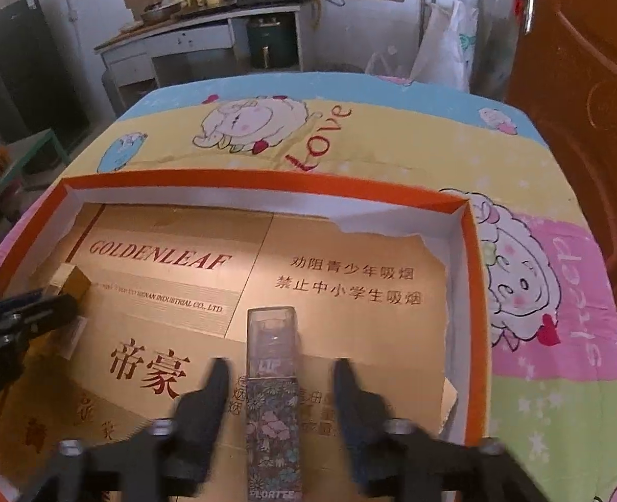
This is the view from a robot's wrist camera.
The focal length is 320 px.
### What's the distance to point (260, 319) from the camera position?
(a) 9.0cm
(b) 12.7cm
(b)

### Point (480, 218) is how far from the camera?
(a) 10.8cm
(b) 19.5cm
(b)

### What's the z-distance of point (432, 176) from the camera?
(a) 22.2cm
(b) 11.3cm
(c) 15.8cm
(a)

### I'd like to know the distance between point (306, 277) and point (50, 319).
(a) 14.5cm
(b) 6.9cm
(a)

